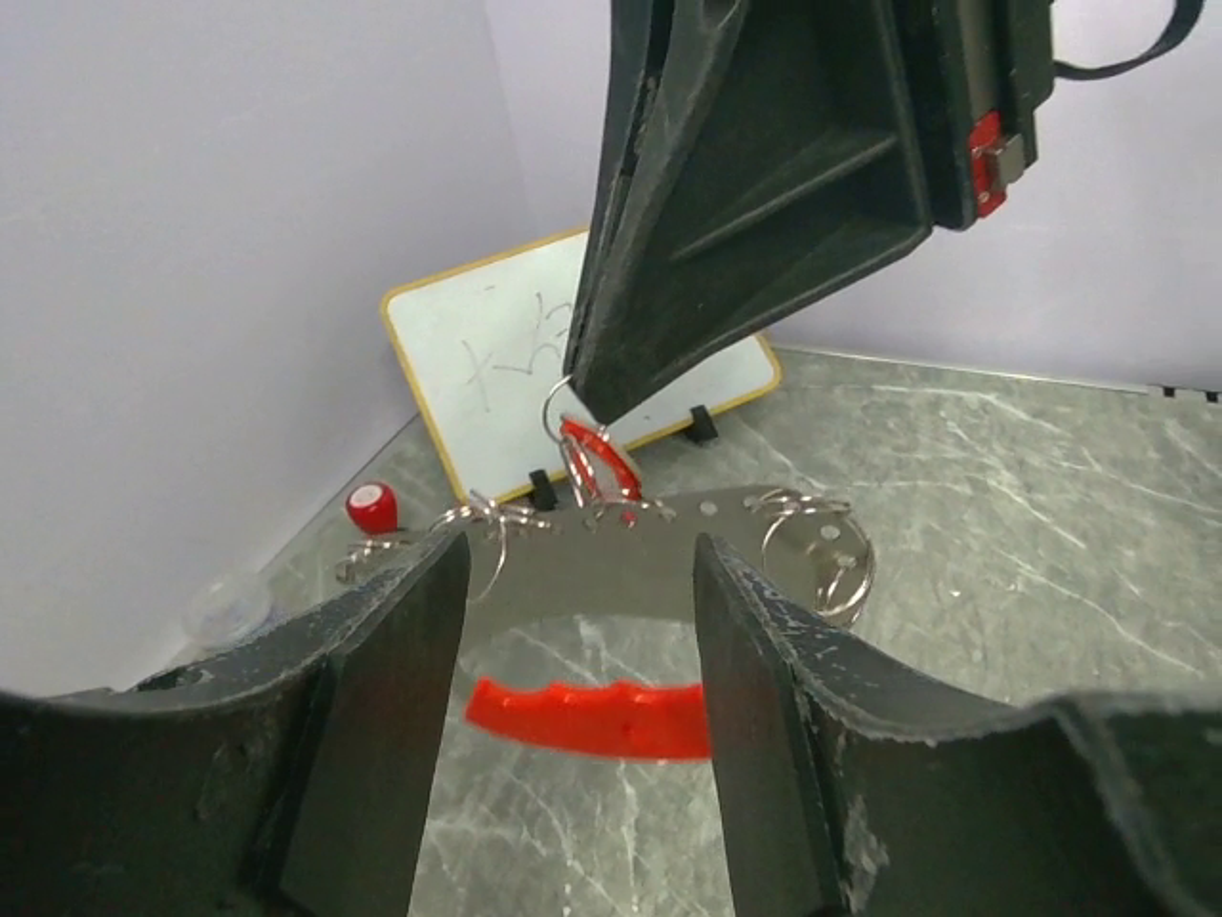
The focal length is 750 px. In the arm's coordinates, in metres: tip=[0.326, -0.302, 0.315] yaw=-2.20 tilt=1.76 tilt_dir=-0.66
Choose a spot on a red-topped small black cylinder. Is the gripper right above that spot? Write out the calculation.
Red-topped small black cylinder: at (371, 509)
Going straight down, the gripper lands: below the picture
Error right in the picture ≈ -0.219 m
Error up in the picture ≈ 0.289 m
Picture right, in the arm's axes = (cos(yaw), sin(yaw)) = (cos(-2.20), sin(-2.20)) = (-0.589, -0.808)
Picture up, in the arm's axes = (-sin(yaw), cos(yaw)) = (0.808, -0.589)
Move = error right × picture right + error up × picture up = -0.219 × (-0.589, -0.808) + 0.289 × (0.808, -0.589) = (0.363, 0.007) m
New position = tip + move = (0.326, -0.302) + (0.363, 0.007) = (0.689, -0.295) m
Length of the move = √(0.363² + 0.007²) = 0.363 m
Lined up (within 0.02 m)? 0.363 ≥ 0.02, so no
